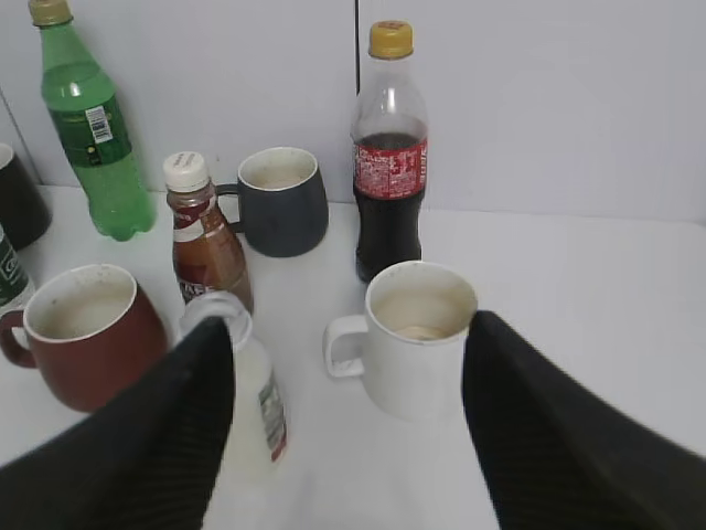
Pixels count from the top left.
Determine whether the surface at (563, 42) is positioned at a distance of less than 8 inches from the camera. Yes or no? no
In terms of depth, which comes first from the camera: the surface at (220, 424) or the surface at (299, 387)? the surface at (220, 424)
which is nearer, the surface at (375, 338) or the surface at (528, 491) the surface at (528, 491)
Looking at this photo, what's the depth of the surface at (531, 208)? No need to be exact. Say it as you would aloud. twenty-two inches
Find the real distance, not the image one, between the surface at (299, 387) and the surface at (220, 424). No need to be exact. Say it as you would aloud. thirteen inches
